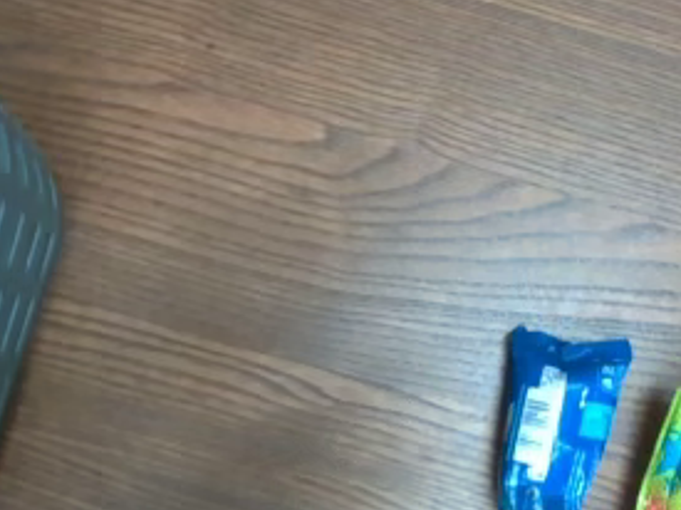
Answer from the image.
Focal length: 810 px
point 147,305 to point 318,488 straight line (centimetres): 13
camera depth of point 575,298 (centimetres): 41
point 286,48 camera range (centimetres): 43
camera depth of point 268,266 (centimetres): 42
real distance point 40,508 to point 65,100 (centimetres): 21
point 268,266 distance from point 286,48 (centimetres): 11
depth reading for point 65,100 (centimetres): 43
